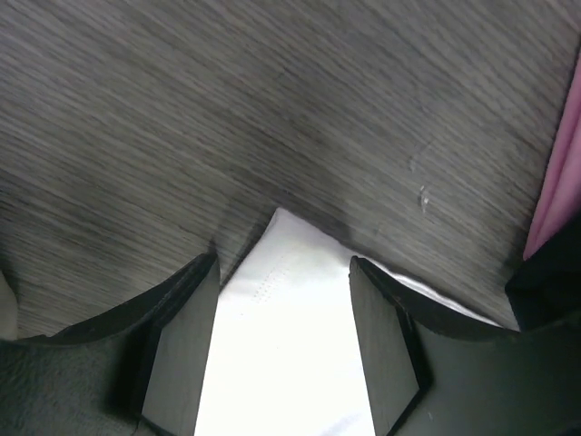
[INFO] measured depth of the point at x=122, y=272: 0.152 metres
[INFO] relative depth the point at x=198, y=200 wrt the point at x=330, y=46: 0.021 metres
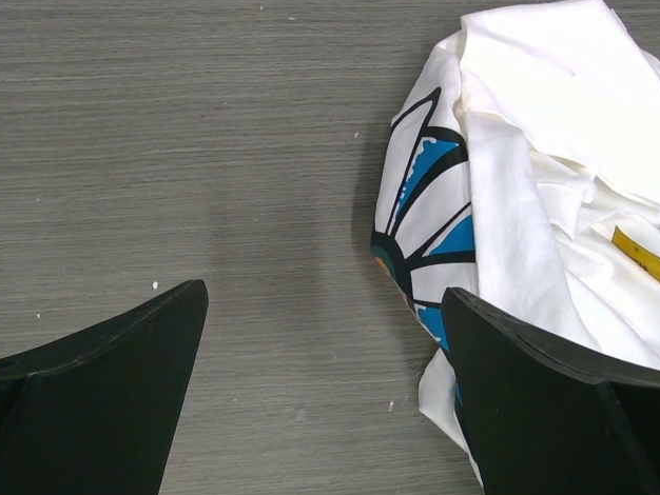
[INFO] measured depth of the point at x=334, y=142: 0.287 metres
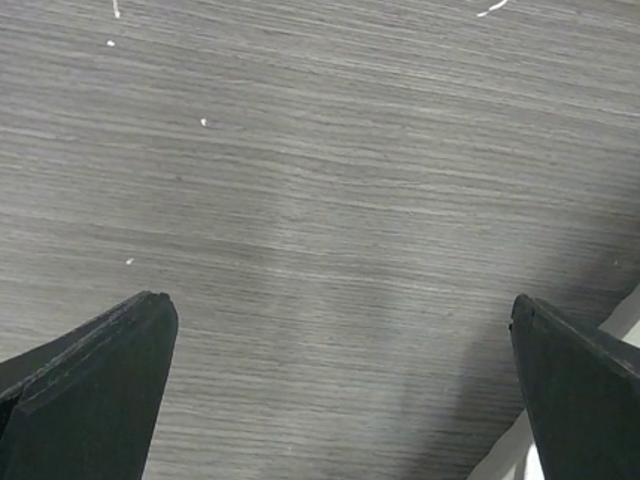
[INFO] measured depth of the point at x=494, y=295: 0.285 metres
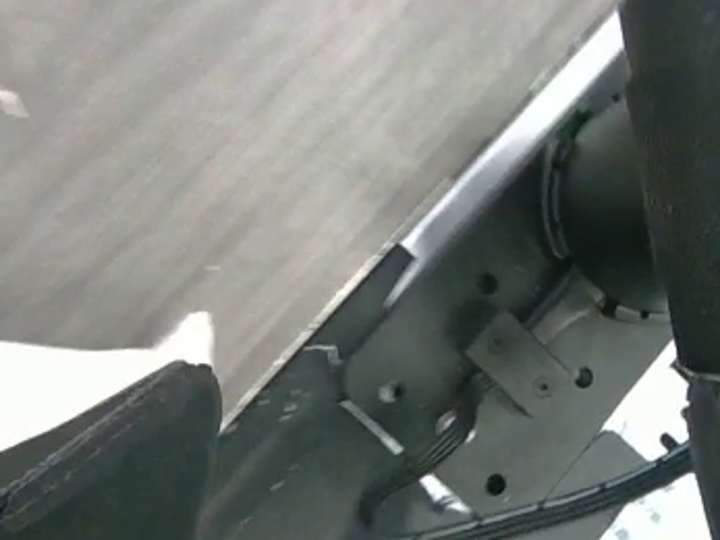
[INFO] measured depth of the point at x=598, y=420: 0.238 metres
